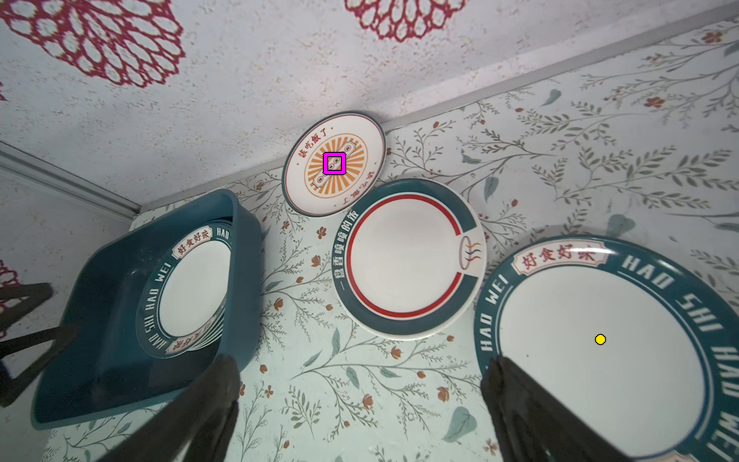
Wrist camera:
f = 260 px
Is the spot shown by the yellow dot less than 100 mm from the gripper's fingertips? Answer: No.
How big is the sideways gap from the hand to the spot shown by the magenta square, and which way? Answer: Left: 47 mm.
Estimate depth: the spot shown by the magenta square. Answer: 409 mm.
